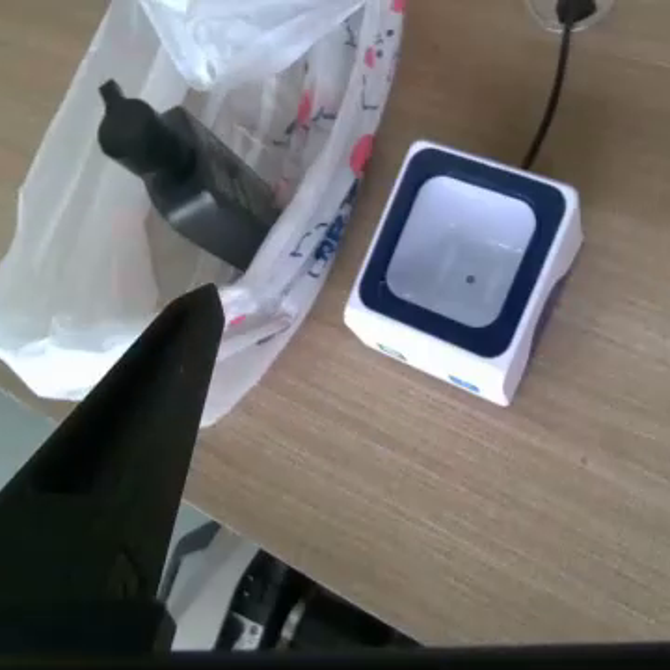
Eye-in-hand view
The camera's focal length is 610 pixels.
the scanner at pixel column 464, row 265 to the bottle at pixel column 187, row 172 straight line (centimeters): 15
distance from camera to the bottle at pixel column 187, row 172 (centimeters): 31
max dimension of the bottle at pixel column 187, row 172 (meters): 0.11
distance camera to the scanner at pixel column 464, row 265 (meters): 0.31
